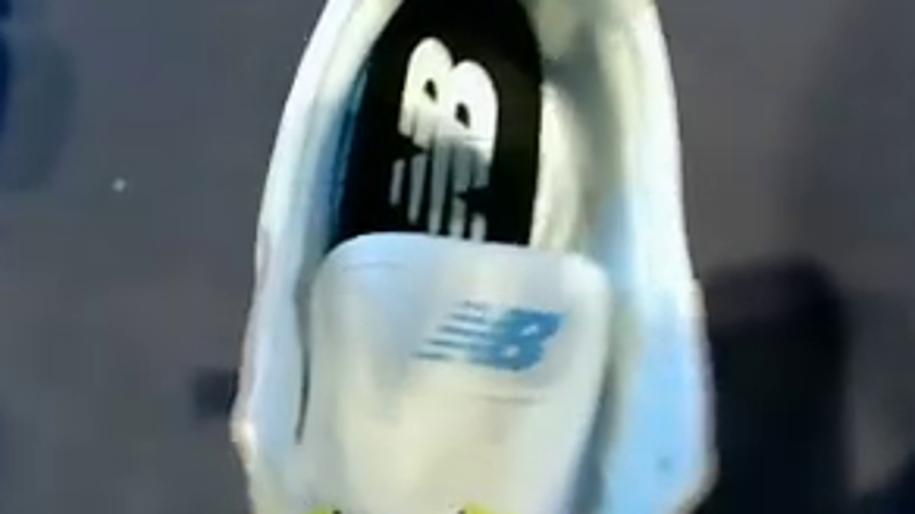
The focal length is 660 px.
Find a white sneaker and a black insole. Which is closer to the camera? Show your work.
White sneaker: at (474, 327), depth ≈ 12.8 cm
Black insole: at (446, 123), depth ≈ 17.5 cm
Comparison: 12.8 < 17.5
Closer: white sneaker
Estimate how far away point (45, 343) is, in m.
0.232
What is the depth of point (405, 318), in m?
0.129
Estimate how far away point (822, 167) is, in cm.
20.6
